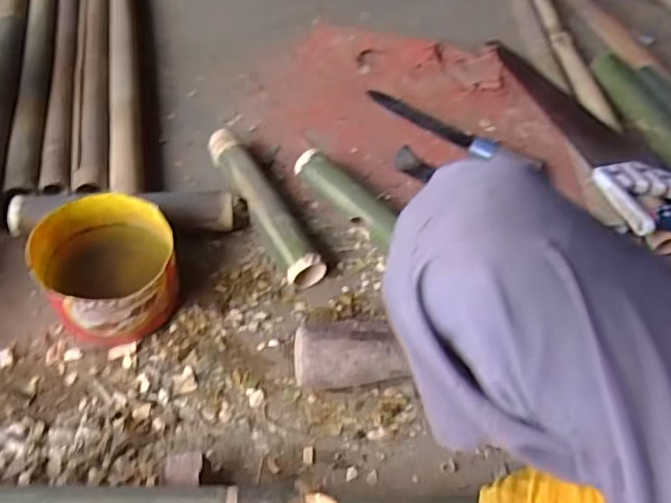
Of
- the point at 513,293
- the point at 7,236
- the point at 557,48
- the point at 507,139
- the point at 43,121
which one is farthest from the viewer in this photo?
the point at 557,48

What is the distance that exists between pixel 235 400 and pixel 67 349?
0.657 ft

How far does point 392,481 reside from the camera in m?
0.61

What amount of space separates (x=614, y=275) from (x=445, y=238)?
0.08 m

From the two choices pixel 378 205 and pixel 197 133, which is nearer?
pixel 378 205

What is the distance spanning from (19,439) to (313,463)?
0.967 ft

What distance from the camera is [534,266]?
0.26 metres

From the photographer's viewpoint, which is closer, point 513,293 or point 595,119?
point 513,293

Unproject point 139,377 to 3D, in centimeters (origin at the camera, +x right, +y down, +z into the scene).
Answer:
(-21.5, 13.9, 64.1)

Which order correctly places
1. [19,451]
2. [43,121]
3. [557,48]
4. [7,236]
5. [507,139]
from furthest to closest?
[557,48], [507,139], [43,121], [7,236], [19,451]

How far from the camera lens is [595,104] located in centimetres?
94.4

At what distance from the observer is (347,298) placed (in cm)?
73.5

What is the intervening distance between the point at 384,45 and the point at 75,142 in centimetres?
53.7

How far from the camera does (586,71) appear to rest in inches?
38.63

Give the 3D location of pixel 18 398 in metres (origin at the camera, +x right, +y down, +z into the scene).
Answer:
(-0.338, 0.157, 0.614)

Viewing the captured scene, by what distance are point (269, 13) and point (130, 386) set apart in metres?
0.75

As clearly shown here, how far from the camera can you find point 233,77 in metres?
0.96

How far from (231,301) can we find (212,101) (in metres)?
0.38

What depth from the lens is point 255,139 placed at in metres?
0.88

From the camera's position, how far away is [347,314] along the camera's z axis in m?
0.72

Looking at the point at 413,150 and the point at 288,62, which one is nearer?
the point at 413,150

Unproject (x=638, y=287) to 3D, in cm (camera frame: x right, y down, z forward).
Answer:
(14.2, 1.7, 28.7)

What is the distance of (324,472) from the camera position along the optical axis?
605 millimetres
